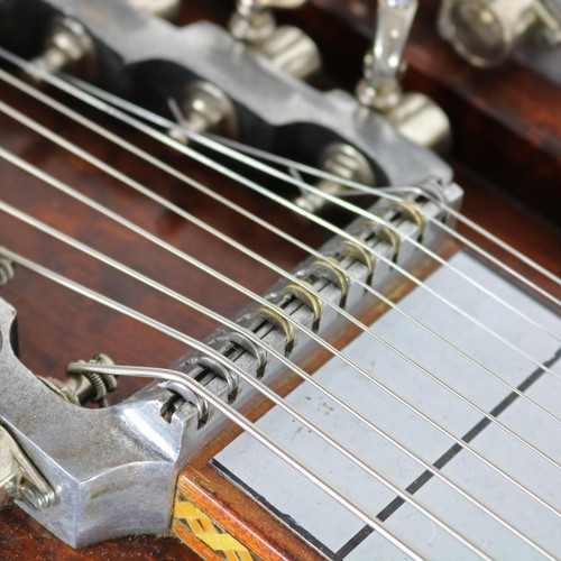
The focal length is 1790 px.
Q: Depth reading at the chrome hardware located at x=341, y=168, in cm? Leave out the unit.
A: 40
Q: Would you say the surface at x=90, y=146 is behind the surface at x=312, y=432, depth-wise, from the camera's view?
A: yep
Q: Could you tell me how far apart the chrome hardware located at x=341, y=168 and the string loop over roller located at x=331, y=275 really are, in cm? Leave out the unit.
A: 5
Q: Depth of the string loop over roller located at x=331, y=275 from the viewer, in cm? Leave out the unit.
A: 36
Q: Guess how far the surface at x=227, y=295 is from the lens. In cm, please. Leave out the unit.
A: 39
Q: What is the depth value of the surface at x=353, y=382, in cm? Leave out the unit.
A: 35
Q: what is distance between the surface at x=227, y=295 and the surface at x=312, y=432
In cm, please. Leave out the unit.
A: 6
